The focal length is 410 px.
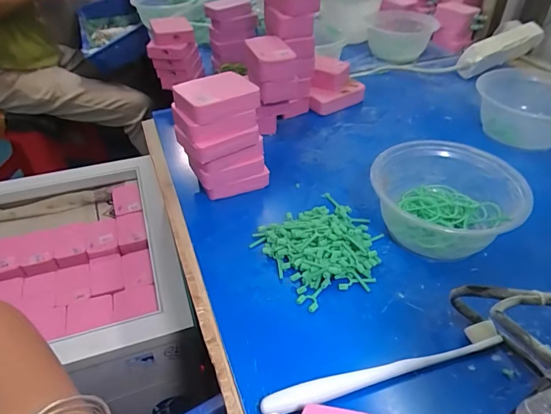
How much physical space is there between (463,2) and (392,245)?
63.8cm

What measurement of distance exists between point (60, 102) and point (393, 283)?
1.074 m

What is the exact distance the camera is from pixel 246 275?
1.186 feet

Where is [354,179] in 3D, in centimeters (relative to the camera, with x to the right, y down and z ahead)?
(9.2, -3.2, 46.9)

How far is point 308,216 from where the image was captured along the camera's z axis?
399 millimetres

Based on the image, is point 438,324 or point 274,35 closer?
point 438,324

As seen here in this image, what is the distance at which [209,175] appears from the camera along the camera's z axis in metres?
0.411

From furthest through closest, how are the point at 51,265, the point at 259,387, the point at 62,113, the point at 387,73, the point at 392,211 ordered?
the point at 62,113 > the point at 387,73 > the point at 51,265 > the point at 392,211 > the point at 259,387

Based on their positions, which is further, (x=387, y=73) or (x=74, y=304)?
(x=387, y=73)

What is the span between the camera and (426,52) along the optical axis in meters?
0.759

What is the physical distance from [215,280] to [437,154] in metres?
0.254

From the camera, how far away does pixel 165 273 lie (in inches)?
23.18

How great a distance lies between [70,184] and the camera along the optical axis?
2.364 feet

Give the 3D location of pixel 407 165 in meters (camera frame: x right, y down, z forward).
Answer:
(0.137, -0.043, 0.421)

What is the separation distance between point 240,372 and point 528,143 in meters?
0.460

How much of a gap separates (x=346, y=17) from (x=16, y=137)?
0.955 meters

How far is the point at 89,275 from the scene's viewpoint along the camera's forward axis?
0.592 meters

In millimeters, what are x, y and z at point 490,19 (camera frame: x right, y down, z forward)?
(391, -341, 736)

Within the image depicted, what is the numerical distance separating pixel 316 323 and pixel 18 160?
146.0cm

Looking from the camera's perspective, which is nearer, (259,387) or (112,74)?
(259,387)

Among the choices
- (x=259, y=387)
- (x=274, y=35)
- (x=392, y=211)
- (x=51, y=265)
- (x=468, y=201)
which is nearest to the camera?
(x=259, y=387)

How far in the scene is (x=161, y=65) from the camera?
24.67 inches

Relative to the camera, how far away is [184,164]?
60.3cm
